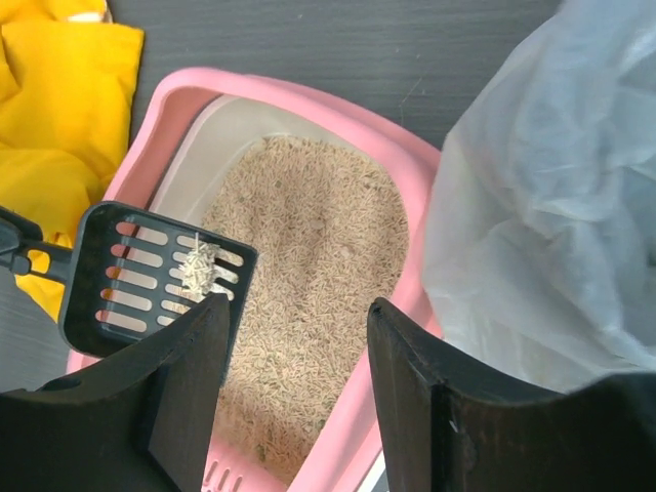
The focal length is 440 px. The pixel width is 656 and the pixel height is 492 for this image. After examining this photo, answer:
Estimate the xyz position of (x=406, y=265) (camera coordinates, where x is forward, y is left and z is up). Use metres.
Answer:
(0.262, -0.045, -0.012)

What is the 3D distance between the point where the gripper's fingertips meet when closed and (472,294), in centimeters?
9.5

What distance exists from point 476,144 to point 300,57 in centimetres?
29.1

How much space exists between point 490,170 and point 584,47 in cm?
6.2

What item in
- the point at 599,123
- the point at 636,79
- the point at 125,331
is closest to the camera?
the point at 599,123

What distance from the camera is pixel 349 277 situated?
406mm

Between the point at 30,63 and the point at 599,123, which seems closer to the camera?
the point at 599,123

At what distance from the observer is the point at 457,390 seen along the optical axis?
7.2cm

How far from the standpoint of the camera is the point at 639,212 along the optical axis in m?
0.21

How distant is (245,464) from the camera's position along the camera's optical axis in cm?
35.5

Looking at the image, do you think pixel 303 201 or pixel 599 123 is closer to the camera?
pixel 599 123

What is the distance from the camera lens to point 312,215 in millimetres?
422

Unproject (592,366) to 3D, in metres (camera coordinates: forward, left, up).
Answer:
(0.133, -0.077, -0.035)

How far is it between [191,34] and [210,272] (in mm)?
336

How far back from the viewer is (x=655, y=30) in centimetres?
14.2

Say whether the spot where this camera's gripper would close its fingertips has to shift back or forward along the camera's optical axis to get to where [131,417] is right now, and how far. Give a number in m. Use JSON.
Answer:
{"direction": "back", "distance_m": 0.084}

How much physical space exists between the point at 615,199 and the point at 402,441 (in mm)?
106

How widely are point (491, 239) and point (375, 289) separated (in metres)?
0.20

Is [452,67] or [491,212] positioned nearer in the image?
[491,212]

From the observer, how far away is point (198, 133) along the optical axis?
38.6 centimetres

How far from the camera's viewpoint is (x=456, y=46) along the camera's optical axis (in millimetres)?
408

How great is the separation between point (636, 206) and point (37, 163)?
508mm

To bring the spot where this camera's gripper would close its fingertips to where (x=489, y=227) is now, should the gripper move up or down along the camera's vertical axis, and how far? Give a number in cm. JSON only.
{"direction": "up", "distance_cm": 2.8}

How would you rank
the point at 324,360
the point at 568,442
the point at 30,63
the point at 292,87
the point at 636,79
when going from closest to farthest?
the point at 568,442 < the point at 636,79 < the point at 292,87 < the point at 324,360 < the point at 30,63

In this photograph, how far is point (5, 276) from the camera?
0.54 metres

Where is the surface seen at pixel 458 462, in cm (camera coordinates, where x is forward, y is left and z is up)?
(6.4, -1.9, -3.1)

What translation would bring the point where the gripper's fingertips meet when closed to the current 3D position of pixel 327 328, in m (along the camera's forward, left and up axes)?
(0.254, -0.010, -0.055)
